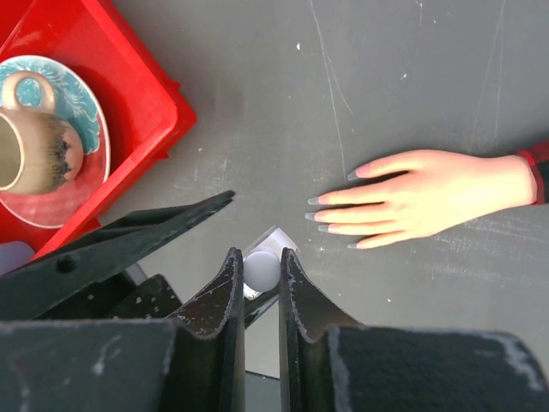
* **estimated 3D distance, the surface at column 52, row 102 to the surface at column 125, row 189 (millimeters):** 128
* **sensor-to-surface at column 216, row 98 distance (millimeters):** 388
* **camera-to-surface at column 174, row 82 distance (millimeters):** 378
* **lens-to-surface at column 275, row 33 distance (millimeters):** 359
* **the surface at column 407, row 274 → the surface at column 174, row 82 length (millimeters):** 337
